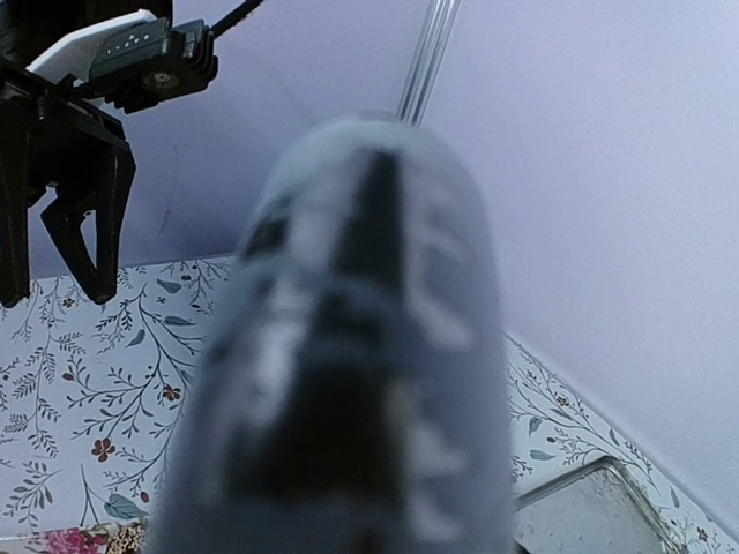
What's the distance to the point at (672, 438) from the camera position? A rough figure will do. 13 inches
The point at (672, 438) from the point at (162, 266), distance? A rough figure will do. 25 inches
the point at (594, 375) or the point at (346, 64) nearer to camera the point at (594, 375)
